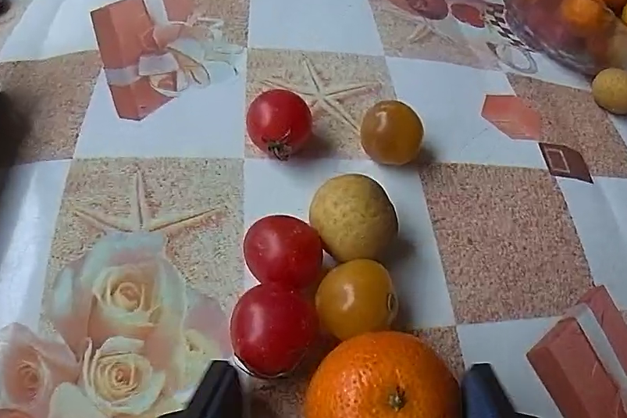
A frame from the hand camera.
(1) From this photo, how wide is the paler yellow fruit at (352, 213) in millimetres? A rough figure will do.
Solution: approx. 23 mm
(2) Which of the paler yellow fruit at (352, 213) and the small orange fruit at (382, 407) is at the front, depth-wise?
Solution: the small orange fruit
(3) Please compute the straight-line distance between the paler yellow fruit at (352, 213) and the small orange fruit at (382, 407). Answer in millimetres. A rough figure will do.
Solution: approx. 56 mm
